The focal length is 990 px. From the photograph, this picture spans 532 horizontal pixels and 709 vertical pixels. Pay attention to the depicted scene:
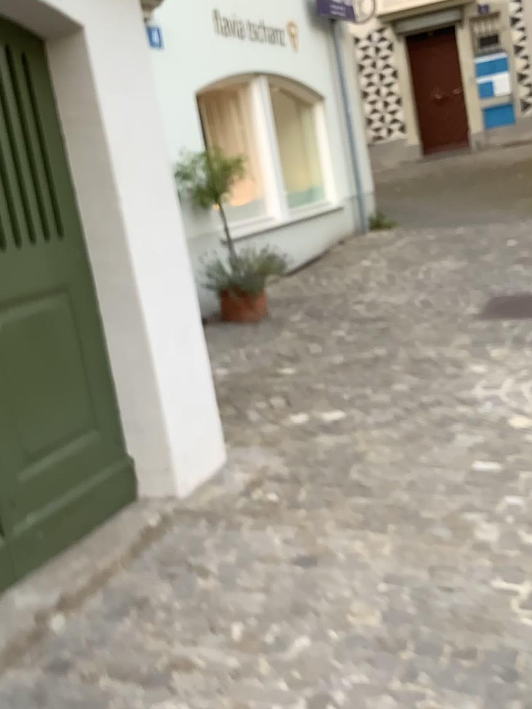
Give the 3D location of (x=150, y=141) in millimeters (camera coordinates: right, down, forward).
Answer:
(-454, -833, 3921)

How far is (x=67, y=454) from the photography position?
361 centimetres

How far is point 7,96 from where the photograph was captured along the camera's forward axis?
348 cm

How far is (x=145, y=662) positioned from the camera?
8.84 ft

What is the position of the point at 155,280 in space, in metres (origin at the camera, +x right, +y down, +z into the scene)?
(-0.43, -0.29, 3.86)

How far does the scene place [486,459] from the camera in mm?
4013

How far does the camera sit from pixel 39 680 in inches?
104

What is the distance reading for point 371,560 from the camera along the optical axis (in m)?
3.19

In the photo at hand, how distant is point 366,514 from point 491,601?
798 millimetres

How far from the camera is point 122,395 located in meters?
3.86

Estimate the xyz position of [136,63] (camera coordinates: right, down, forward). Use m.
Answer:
(-0.50, -1.13, 3.90)

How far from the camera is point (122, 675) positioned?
264 cm

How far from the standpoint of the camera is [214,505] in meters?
3.83
